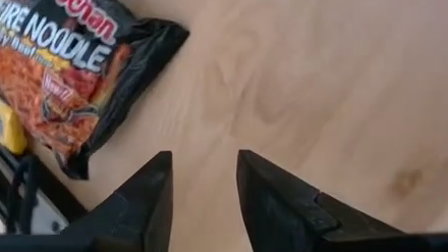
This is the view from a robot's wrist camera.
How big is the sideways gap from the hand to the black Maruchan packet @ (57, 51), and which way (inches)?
3.4 to the left
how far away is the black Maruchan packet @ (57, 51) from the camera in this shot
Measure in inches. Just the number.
8.3
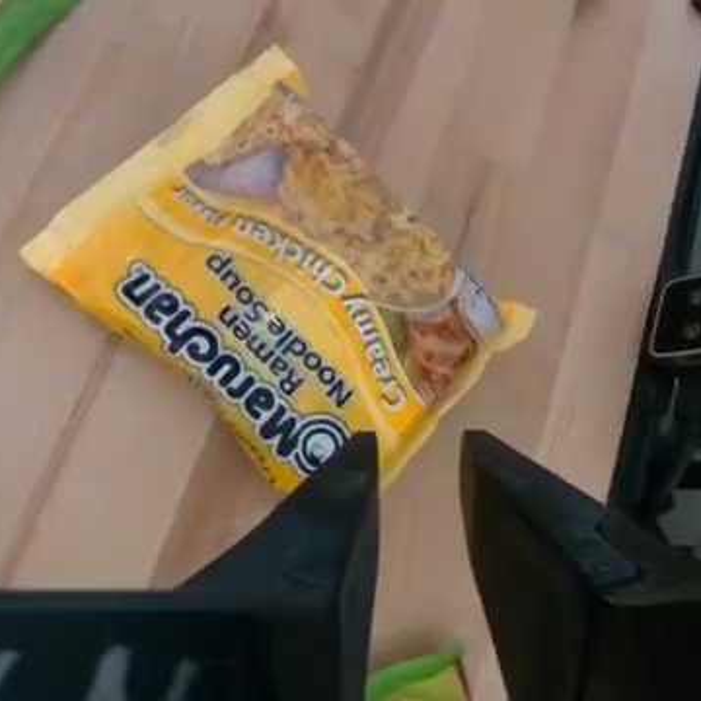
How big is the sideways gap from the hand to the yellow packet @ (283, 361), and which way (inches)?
1.5 to the left
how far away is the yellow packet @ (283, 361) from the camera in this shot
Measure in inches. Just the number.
8.5
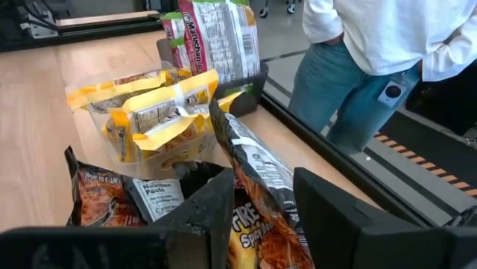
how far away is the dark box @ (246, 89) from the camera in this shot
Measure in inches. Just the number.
15.2
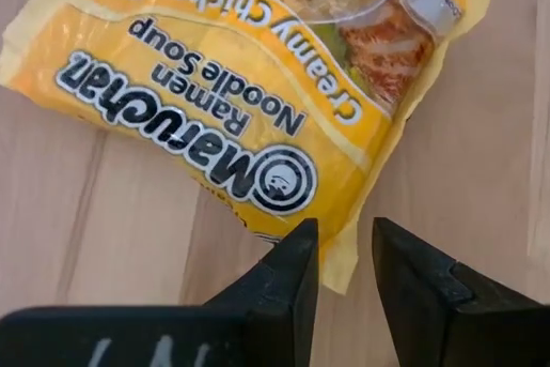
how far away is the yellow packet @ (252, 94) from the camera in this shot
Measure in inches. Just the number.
4.6
